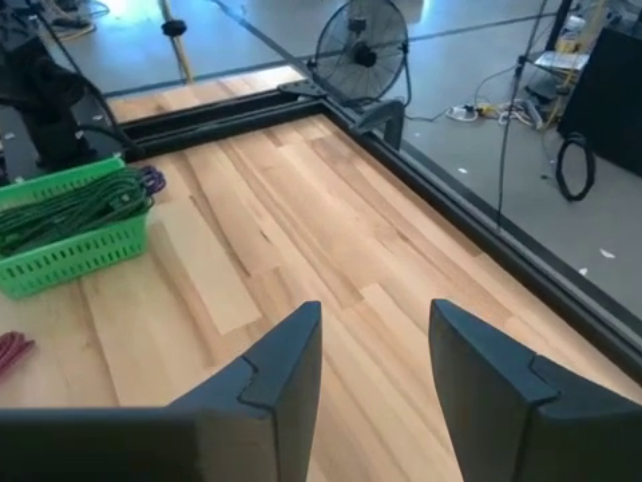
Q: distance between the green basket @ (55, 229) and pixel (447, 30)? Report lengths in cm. 377.3
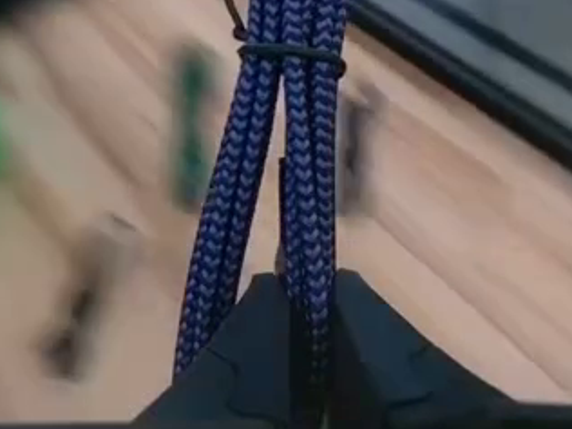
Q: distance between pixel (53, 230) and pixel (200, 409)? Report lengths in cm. 37.9
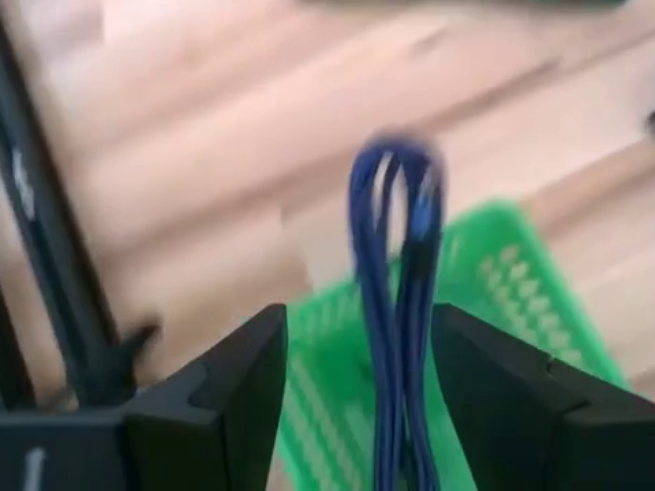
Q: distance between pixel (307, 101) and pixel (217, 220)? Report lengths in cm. 7.7
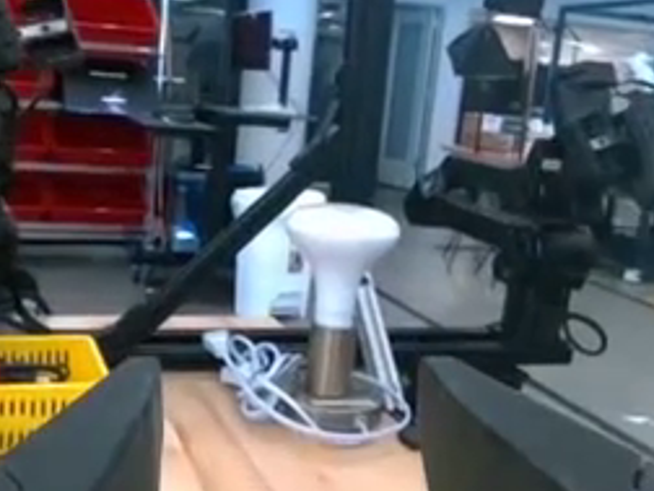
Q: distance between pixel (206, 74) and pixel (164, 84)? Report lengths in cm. 23.6
